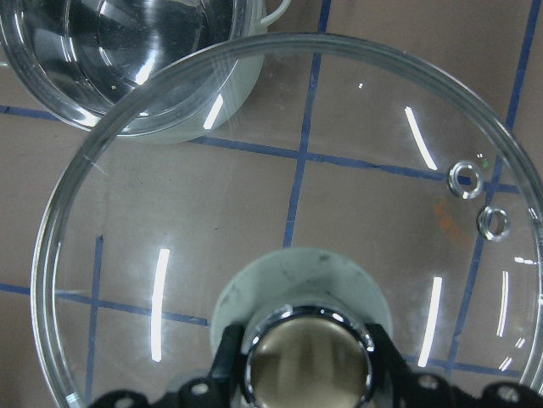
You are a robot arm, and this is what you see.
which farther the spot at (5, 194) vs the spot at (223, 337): The spot at (5, 194).
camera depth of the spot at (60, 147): 50.7 centimeters.
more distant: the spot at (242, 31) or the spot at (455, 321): The spot at (455, 321).
